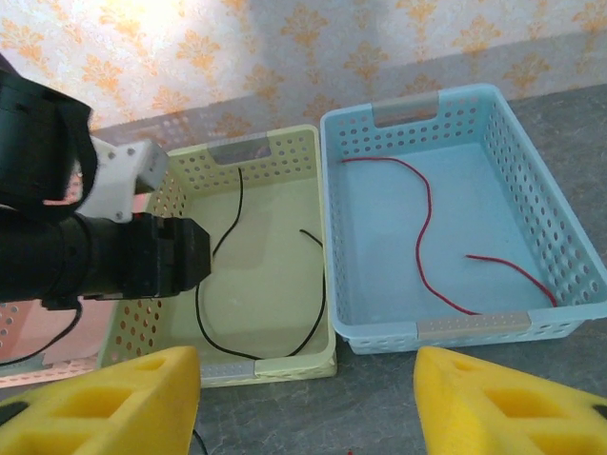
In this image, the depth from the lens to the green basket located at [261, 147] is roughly 47.4 centimetres.
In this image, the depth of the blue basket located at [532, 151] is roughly 36.0 centimetres.
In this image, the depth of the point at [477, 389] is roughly 6.8 centimetres.
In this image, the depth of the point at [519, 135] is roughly 37.9 centimetres.
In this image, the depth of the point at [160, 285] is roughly 26.7 centimetres.
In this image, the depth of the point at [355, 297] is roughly 39.5 centimetres.
